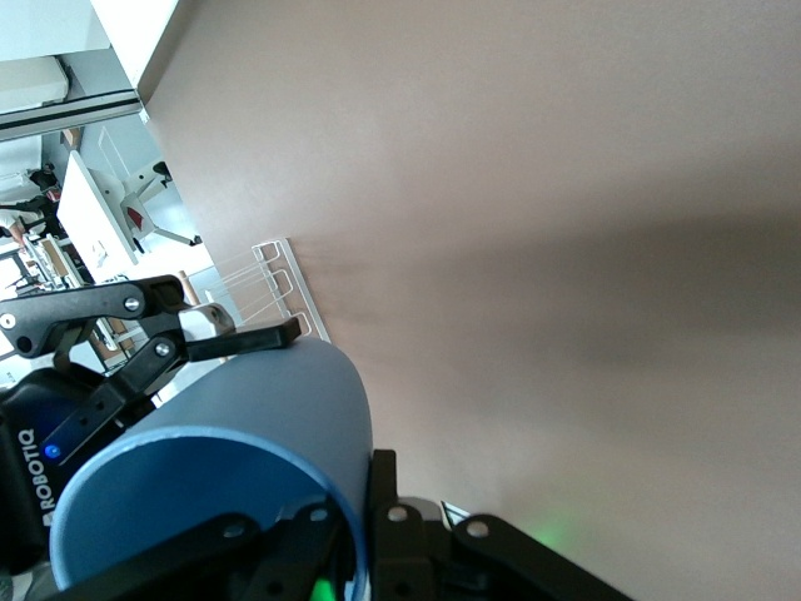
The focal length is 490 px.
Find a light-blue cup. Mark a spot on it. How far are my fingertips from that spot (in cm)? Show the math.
Where the fingertips would meet: pixel (371, 478), depth: about 16.4 cm
Light-blue cup: pixel (268, 435), depth: about 11.5 cm
Forward = object depth - fingertip depth = 11.5 - 16.4 = -4.9 cm
Right of the fingertips: about -2.1 cm
Down from the fingertips: about -2.8 cm
Total distance = sqrt(forward^2 + right^2 + down^2) = sqrt((-4.9)^2 + (-2.1)^2 + (-2.8)^2) = 6.0 cm
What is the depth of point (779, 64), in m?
0.285
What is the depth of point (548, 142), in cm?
41.5
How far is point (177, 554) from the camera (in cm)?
10.1
